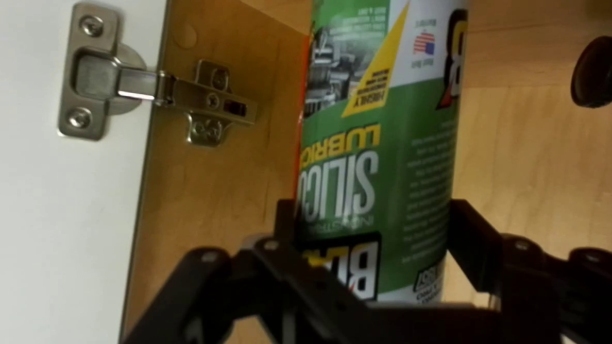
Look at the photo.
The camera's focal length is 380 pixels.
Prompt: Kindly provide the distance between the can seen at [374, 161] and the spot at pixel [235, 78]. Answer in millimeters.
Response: 151

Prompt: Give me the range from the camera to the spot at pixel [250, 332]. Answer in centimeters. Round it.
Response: 29

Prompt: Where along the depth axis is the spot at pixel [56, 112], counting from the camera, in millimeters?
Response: 183

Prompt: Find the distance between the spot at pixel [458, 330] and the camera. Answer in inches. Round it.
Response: 3

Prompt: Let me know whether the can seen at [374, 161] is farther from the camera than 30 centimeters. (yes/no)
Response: No

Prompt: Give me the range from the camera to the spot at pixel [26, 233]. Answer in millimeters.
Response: 180

